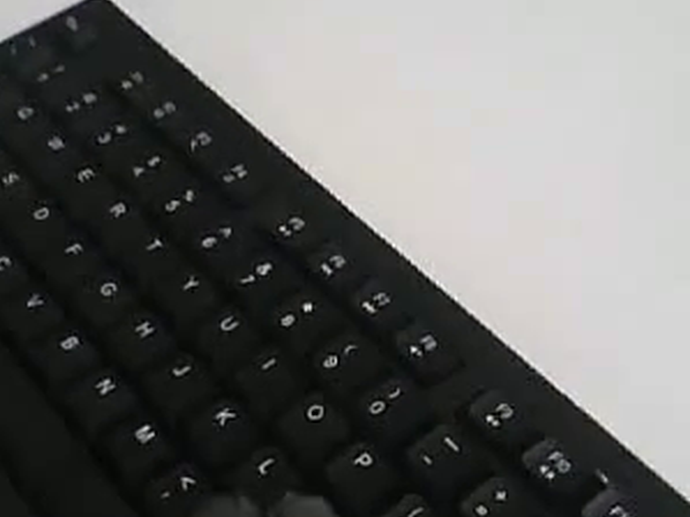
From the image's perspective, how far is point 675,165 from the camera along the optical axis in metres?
0.385

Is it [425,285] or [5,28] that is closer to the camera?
[425,285]

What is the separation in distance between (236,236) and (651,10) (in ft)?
0.643

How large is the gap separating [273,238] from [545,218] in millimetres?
92

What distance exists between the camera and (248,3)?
434mm

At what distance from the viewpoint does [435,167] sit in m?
0.381

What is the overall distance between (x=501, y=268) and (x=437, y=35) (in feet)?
0.362

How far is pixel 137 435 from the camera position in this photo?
288mm

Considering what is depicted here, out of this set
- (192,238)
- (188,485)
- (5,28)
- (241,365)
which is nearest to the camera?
(188,485)

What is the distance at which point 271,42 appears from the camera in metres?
0.420

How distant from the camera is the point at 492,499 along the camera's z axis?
0.281 m

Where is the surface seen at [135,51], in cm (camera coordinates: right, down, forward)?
(-7.1, -7.0, 38.6)

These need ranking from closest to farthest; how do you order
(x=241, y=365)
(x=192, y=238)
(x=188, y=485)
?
(x=188, y=485), (x=241, y=365), (x=192, y=238)

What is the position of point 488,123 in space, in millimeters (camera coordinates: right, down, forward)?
(48, -46, 396)

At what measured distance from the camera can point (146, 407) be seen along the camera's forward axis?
294 mm

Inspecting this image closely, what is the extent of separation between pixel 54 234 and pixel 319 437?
105 mm

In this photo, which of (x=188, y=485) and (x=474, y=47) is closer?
(x=188, y=485)

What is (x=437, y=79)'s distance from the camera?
0.409 meters

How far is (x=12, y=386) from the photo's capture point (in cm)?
29.7

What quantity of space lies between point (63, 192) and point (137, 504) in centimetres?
11.0

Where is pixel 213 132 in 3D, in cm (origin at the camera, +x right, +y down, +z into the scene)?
(-4.1, -4.0, 35.8)

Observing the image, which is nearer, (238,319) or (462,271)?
(238,319)
